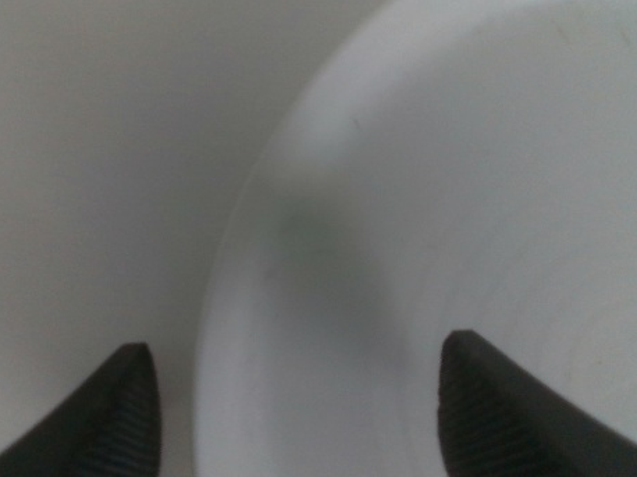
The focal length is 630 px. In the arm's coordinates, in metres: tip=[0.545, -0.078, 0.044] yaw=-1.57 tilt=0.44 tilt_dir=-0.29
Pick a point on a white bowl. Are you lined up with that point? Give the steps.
White bowl: pixel (484, 193)
Going straight down, the gripper lands at: (302, 373)
Error right in the picture ≈ 0.041 m
Error up in the picture ≈ 0.035 m
Picture right, in the arm's axes = (cos(yaw), sin(yaw)) = (cos(-1.57), sin(-1.57)) = (0.001, -1.000)
Picture up, in the arm's axes = (-sin(yaw), cos(yaw)) = (1.000, 0.001)
Move = error right × picture right + error up × picture up = 0.041 × (0.001, -1.000) + 0.035 × (1.000, 0.001) = (0.035, -0.041) m
Target = tip + move = (0.545, -0.078) + (0.035, -0.041) = (0.580, -0.119) m
Distance to move = √(0.035² + (-0.041)²) = 0.054 m
Lined up (within 0.02 m)? 0.054 ≥ 0.02, so no
